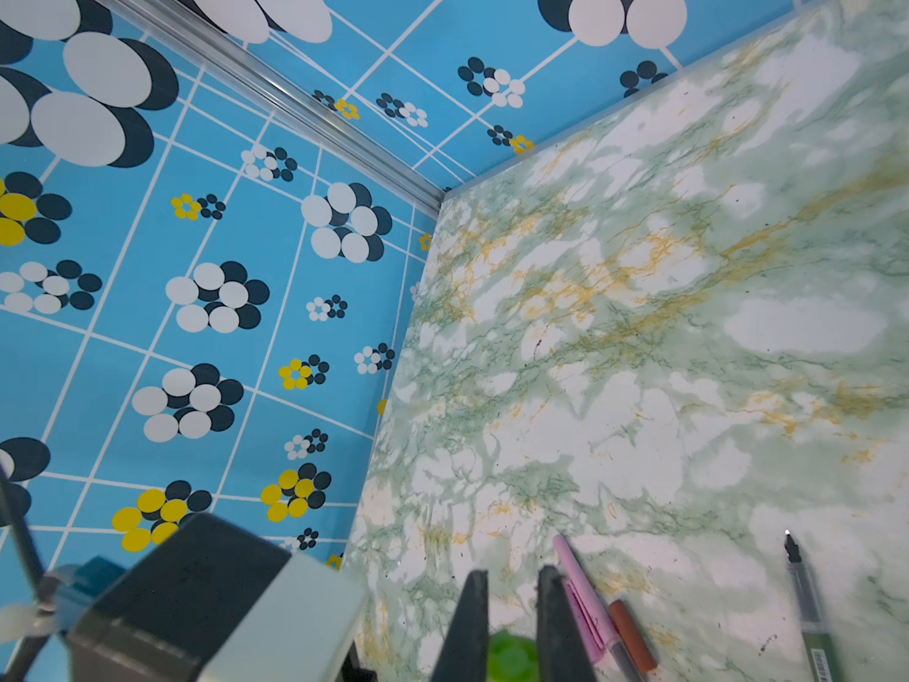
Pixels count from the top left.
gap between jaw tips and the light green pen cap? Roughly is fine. approximately 2 centimetres
